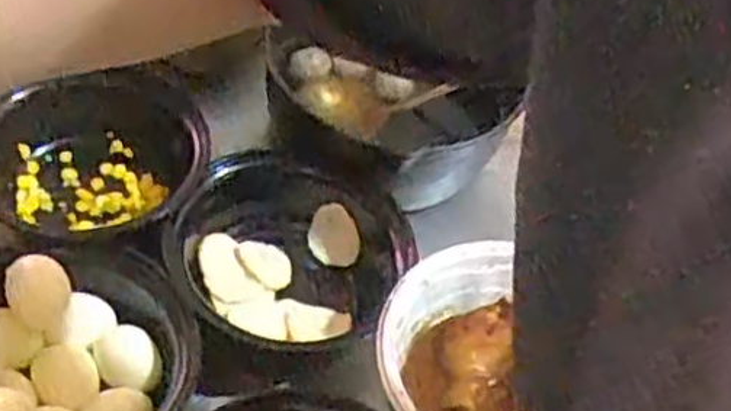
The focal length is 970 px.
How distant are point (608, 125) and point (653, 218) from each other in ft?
0.091

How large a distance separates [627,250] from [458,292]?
391 mm

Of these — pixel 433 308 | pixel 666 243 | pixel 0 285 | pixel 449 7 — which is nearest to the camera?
pixel 666 243

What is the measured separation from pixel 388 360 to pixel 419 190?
0.181 m

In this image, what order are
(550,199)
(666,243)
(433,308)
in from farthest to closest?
1. (433,308)
2. (550,199)
3. (666,243)

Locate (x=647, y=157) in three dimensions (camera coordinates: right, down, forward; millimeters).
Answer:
(74, -12, 266)

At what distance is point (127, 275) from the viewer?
0.624 meters

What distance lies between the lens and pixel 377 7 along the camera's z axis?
1.561 feet

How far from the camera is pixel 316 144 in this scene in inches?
27.31

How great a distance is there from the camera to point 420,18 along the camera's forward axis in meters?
0.504

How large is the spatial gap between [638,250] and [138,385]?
40.8 cm

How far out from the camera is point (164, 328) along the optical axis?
618 millimetres

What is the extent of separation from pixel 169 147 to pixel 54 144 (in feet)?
0.303

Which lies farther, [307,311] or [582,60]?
[307,311]

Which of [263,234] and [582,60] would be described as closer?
[582,60]

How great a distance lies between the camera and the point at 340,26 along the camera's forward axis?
471 mm

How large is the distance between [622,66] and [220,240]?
47.1cm

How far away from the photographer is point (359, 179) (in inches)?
27.88

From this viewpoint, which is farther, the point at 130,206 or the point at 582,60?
the point at 130,206

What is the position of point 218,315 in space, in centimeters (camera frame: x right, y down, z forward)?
(-9.6, 7.2, 62.5)

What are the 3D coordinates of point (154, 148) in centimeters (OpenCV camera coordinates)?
(-16.9, -4.5, 77.3)

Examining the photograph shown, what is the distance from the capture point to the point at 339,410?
58.8cm

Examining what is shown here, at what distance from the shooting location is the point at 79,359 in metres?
0.608
